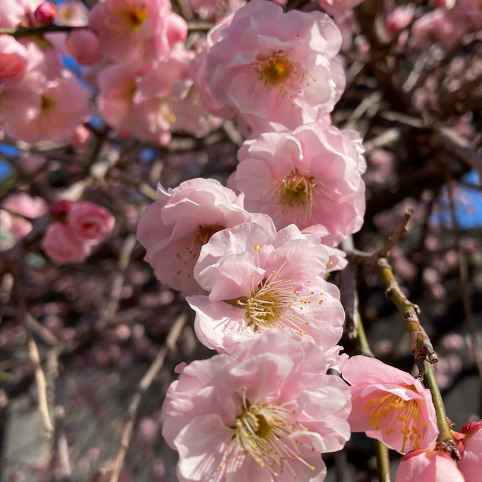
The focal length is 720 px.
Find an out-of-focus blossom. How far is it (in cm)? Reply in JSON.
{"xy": [390, 405], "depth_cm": 12.3}
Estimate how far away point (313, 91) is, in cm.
15.6
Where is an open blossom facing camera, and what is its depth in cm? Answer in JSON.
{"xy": [255, 425], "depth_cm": 11.4}
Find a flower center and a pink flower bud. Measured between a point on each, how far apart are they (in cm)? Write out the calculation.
Flower center: pixel (269, 435), depth ≈ 11.4 cm
Pink flower bud: pixel (431, 475), depth ≈ 9.9 cm
Gap across the image ≈ 2.2 cm
Depth gap = 11.4 − 9.9 = 1.5 cm
Total distance = √(gap across the image² + depth gap²) = √(2.2² + 1.5²) = 2.7 cm
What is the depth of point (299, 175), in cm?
14.8
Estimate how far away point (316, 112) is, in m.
0.155
